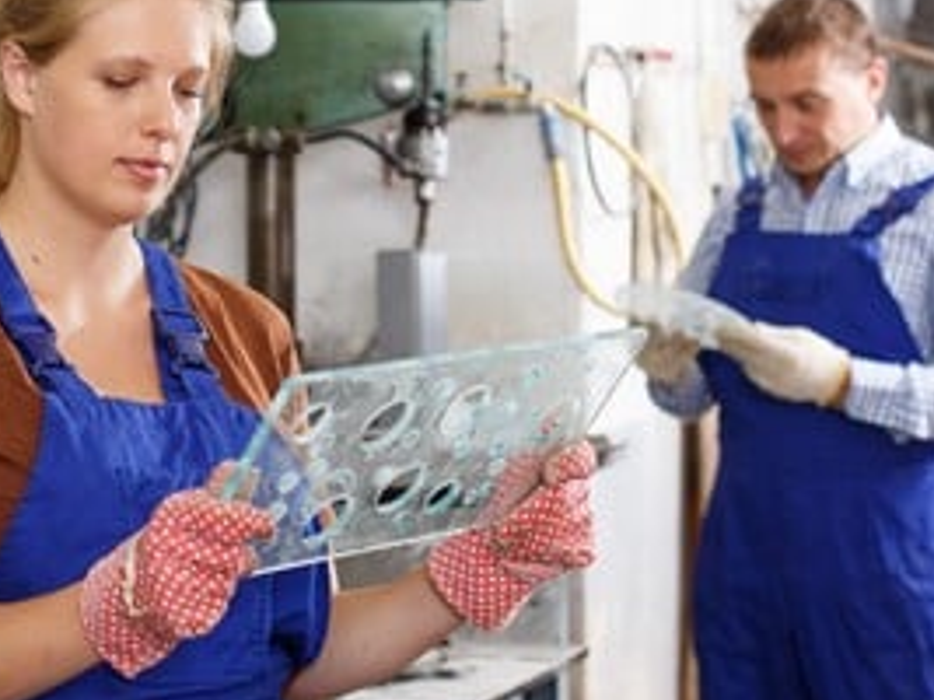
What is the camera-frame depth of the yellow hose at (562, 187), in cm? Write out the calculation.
Edges: (468, 91), (616, 314)
Physical span across the line of sight ~ 33.9 cm
Span in pixels = sqrt((616 - 468)**2 + (314 - 91)**2) = 268 px
Focal length ~ 2400 px
Depth = focal length * physical span / span in pixels = 2400 * 33.9 / 268 = 303.6 cm
